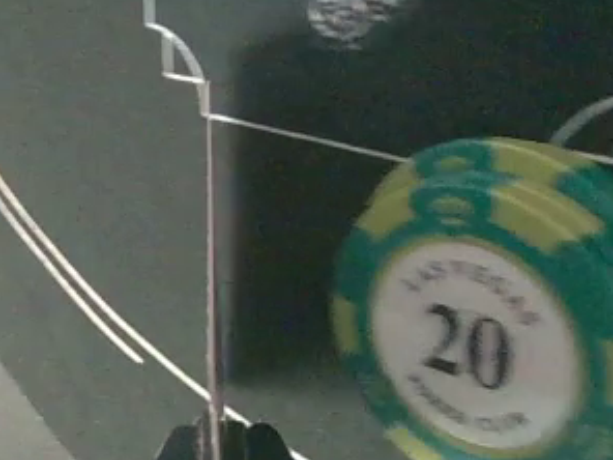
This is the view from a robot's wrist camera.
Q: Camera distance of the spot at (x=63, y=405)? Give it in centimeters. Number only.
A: 19.7
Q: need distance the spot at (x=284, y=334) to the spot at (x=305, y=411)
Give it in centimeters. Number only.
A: 1.4
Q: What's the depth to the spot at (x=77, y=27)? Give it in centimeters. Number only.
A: 15.5
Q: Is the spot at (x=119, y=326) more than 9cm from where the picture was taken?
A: yes
